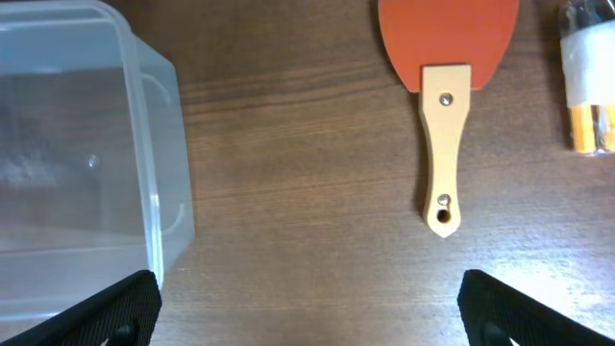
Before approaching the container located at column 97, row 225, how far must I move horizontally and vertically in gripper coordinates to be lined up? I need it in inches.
Left: 8.1 in, down: 4.1 in
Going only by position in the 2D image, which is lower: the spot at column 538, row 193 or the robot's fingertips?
The robot's fingertips
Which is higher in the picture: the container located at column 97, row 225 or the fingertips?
The container located at column 97, row 225
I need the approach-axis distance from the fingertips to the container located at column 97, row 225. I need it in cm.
About 18.2 cm
